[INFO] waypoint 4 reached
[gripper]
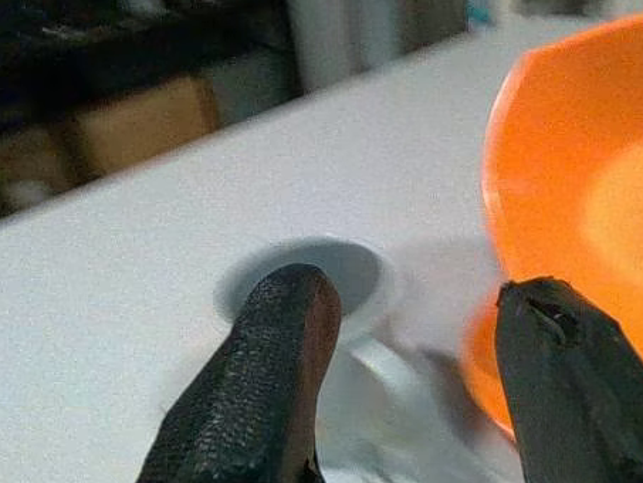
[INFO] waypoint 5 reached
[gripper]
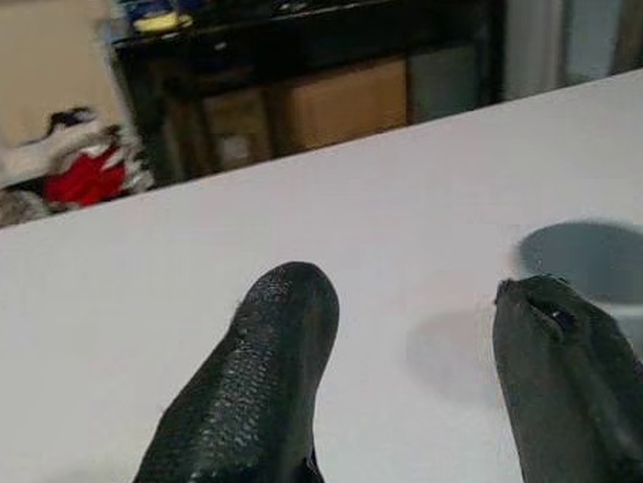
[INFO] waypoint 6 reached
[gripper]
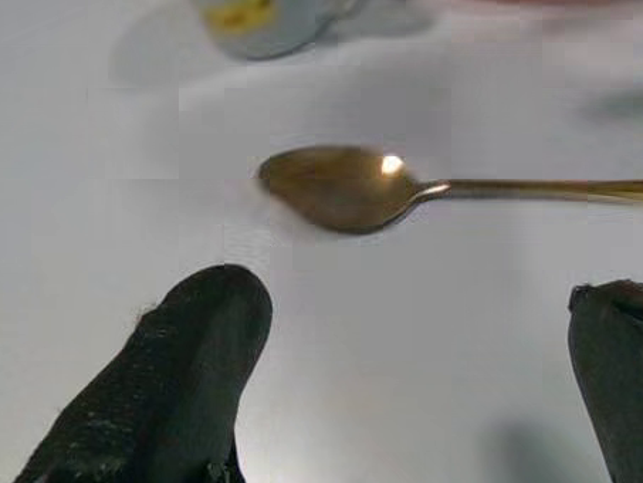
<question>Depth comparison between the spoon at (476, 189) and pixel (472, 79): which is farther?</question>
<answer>pixel (472, 79)</answer>
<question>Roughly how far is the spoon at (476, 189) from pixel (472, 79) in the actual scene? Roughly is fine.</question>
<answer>6 cm</answer>
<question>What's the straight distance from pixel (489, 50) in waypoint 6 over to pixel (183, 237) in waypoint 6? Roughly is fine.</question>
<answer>16 cm</answer>
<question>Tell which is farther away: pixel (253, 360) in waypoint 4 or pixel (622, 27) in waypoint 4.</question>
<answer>pixel (622, 27) in waypoint 4</answer>
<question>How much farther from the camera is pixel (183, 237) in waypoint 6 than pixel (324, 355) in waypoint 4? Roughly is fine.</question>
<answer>17 cm</answer>
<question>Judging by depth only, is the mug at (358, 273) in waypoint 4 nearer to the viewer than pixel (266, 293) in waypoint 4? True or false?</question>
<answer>false</answer>
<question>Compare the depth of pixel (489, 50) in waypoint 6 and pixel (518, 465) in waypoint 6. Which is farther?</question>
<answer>pixel (489, 50) in waypoint 6</answer>
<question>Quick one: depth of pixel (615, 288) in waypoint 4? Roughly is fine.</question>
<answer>28 cm</answer>
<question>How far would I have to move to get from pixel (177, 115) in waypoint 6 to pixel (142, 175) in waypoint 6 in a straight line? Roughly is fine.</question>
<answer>4 cm</answer>
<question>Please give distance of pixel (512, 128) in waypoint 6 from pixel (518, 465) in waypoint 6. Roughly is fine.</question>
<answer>13 cm</answer>
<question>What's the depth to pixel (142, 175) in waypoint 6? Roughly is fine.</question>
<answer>29 cm</answer>
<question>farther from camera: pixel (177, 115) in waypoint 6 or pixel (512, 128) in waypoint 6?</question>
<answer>pixel (177, 115) in waypoint 6</answer>
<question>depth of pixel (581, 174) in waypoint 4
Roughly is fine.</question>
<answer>31 cm</answer>
